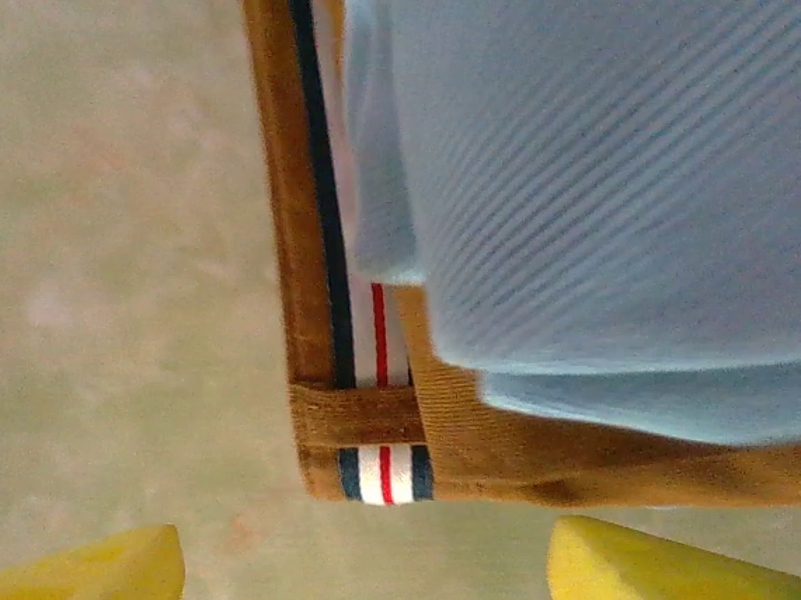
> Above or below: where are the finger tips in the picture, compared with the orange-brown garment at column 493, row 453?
Below.
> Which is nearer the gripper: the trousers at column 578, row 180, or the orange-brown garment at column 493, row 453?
The orange-brown garment.
